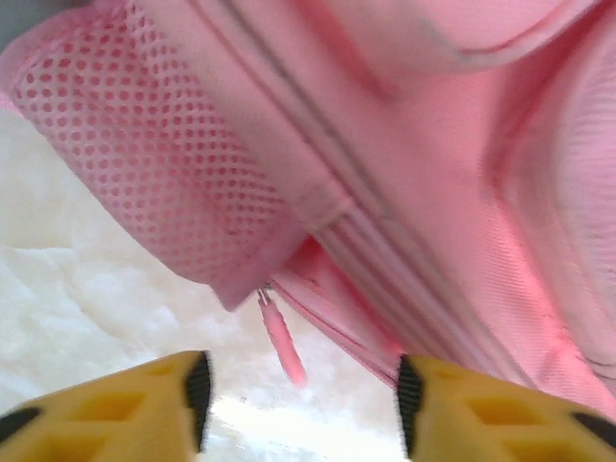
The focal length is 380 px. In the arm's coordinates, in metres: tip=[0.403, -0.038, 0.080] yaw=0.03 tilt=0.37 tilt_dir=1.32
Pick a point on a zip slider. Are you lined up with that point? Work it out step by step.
Zip slider: pixel (292, 356)
Spot straight below the gripper: (287, 299)
Offset right in the picture ≈ 0.001 m
Offset up in the picture ≈ -0.024 m
Picture right, in the arm's axes = (cos(yaw), sin(yaw)) = (cos(0.03), sin(0.03)) = (1.000, 0.030)
Picture up, in the arm's axes = (-sin(yaw), cos(yaw)) = (-0.030, 1.000)
Move = offset right × picture right + offset up × picture up = 0.001 × (1.000, 0.030) + (-0.024) × (-0.030, 1.000) = (0.002, -0.024) m
New position = tip + move = (0.403, -0.038) + (0.002, -0.024) = (0.405, -0.062) m
Distance to move = √(0.002² + (-0.024)²) = 0.024 m
Lined up (within 0.02 m)? 0.024 ≥ 0.02, so no
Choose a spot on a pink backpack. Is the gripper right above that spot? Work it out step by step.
Pink backpack: pixel (397, 164)
Spot straight below the gripper: (287, 299)
Offset right in the picture ≈ 0.019 m
Offset up in the picture ≈ 0.050 m
Picture right, in the arm's axes = (cos(yaw), sin(yaw)) = (cos(0.03), sin(0.03)) = (1.000, 0.030)
Picture up, in the arm's axes = (-sin(yaw), cos(yaw)) = (-0.030, 1.000)
Move = offset right × picture right + offset up × picture up = 0.019 × (1.000, 0.030) + 0.050 × (-0.030, 1.000) = (0.017, 0.051) m
New position = tip + move = (0.403, -0.038) + (0.017, 0.051) = (0.420, 0.013) m
Distance to move = √(0.017² + 0.051²) = 0.054 m
Lined up (within 0.02 m)? 0.054 ≥ 0.02, so no
